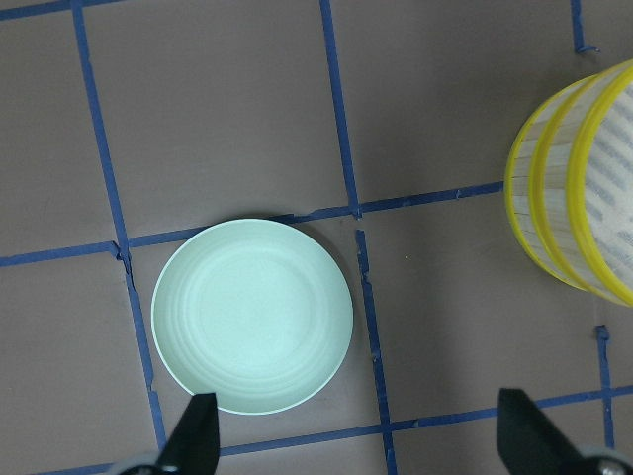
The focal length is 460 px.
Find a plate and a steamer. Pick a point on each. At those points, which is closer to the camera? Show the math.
Plate: pixel (251, 315), depth ~ 48.7 cm
Steamer: pixel (554, 227), depth ~ 39.0 cm
Compare the depths: 39.0 < 48.7
Closer to the camera: steamer
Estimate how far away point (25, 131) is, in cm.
46.8
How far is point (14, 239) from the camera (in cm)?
47.9
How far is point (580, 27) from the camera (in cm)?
46.2
